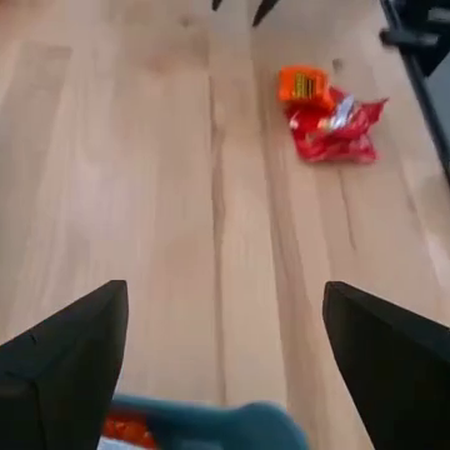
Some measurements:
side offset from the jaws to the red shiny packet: 11.0 centimetres right
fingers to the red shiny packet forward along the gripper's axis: 28.7 centimetres
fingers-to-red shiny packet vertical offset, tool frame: 1.2 centimetres up
